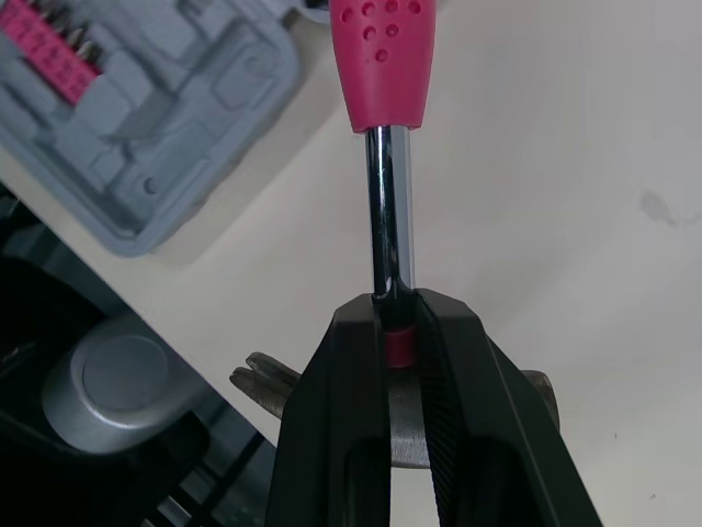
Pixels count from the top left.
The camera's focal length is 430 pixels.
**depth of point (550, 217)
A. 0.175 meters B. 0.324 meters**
A.

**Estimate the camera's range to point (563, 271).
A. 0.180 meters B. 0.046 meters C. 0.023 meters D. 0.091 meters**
A.

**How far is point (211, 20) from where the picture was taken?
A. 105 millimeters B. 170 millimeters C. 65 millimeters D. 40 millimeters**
B.

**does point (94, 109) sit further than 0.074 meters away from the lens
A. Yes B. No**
A.

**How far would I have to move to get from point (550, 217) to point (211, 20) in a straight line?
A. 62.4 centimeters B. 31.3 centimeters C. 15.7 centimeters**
C.

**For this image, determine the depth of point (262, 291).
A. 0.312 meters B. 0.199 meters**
B.

